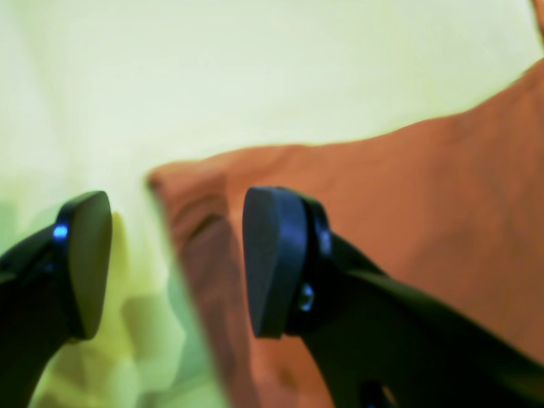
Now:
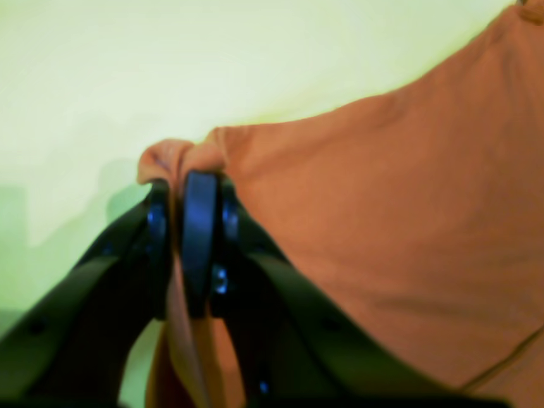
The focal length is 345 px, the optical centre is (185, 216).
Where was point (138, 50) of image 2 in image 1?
out of view
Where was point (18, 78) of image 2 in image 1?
out of view
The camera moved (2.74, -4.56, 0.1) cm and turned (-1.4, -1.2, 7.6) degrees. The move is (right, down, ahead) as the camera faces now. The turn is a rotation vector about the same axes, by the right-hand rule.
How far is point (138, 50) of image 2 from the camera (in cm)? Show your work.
Same point in image 1: out of view, so can't triangulate
Estimated depth: about 15.4 cm
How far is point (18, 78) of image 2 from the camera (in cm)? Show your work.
Same point in image 1: out of view, so can't triangulate
Estimated depth: about 13.5 cm
